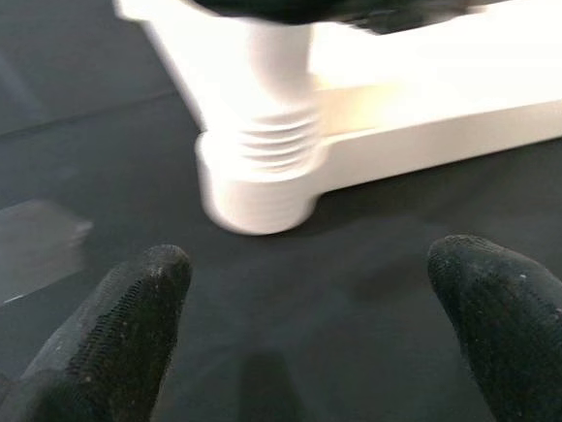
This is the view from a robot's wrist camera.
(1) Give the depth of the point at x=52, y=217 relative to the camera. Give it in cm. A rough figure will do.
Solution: 18
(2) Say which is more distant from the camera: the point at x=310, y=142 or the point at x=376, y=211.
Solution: point at x=376, y=211
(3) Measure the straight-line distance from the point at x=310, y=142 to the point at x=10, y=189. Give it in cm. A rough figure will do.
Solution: 15
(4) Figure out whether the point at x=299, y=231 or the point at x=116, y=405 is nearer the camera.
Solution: point at x=116, y=405
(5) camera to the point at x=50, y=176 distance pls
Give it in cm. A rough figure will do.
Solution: 20
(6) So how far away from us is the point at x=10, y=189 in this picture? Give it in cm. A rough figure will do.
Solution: 19
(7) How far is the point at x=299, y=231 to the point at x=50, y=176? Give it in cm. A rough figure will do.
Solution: 13
